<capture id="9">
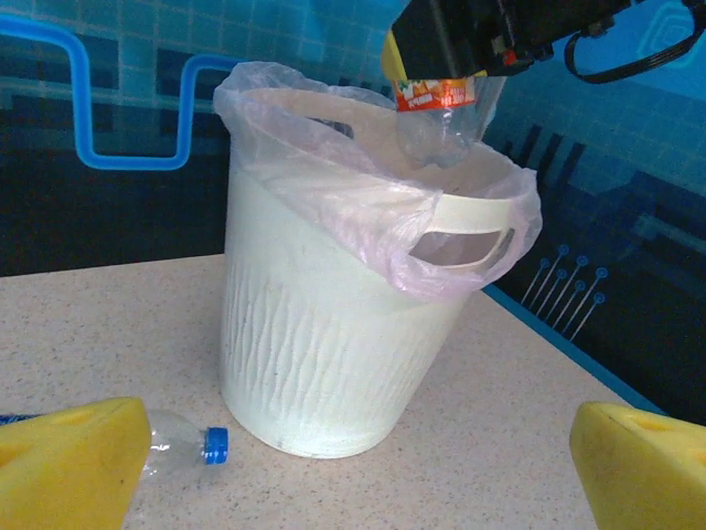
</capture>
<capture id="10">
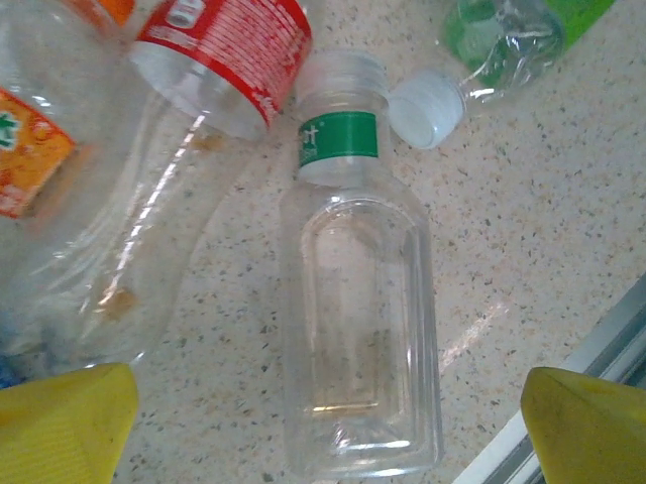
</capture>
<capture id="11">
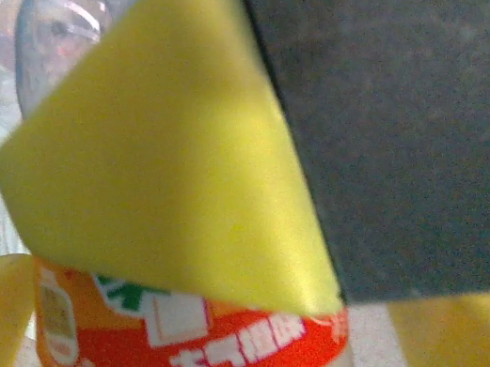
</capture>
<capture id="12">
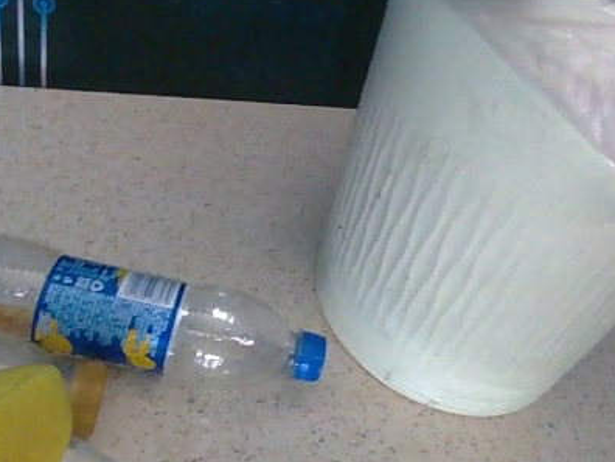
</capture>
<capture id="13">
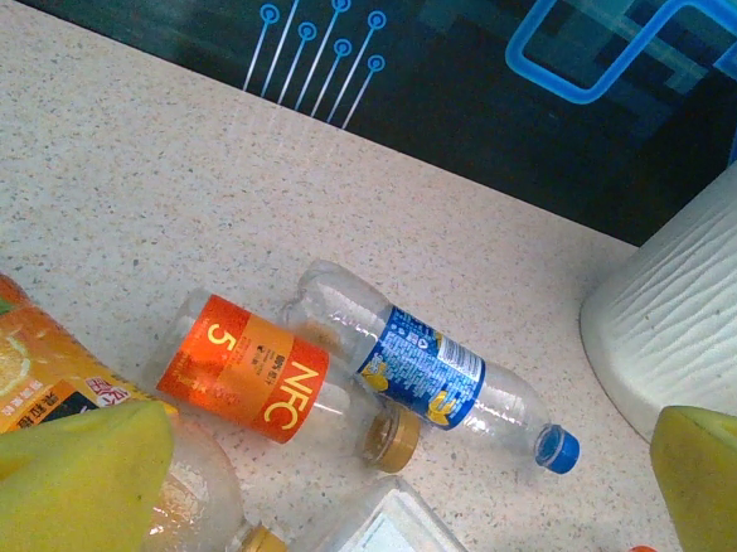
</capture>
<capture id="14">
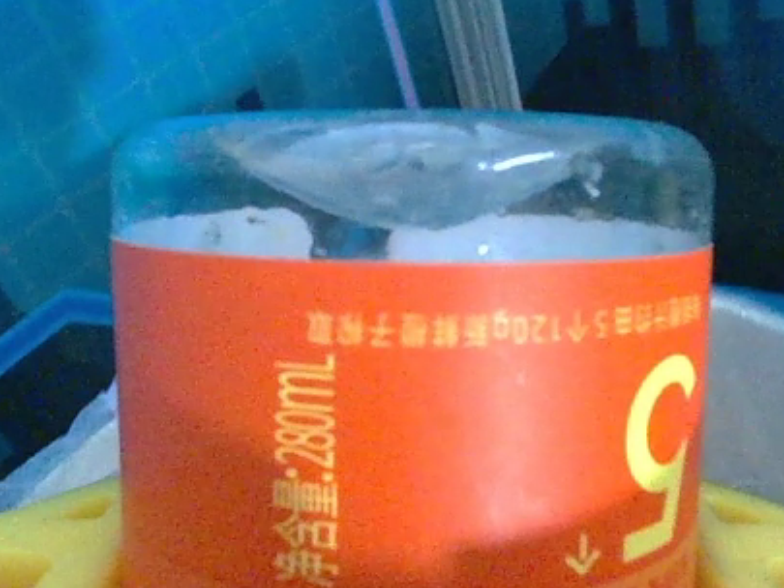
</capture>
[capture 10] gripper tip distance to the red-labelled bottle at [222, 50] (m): 0.12
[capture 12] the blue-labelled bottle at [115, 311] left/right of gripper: left
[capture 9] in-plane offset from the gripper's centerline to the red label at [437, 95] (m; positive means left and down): -0.05, -0.04
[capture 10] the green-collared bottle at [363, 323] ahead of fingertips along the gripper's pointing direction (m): 0.07
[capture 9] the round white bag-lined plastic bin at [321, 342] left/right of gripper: left
